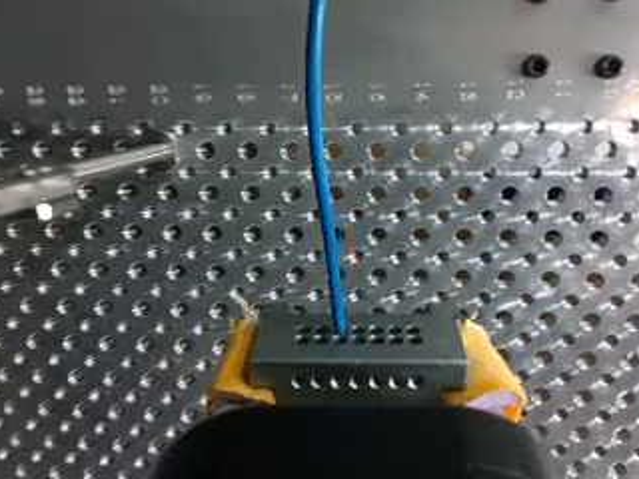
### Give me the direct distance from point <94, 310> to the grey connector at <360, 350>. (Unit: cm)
24.0 cm

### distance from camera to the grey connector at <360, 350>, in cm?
10.9 cm

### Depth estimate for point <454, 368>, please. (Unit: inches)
4.2 in

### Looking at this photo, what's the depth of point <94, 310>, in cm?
31.5 cm

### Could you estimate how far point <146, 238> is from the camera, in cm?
30.1 cm

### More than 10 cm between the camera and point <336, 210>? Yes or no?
Yes

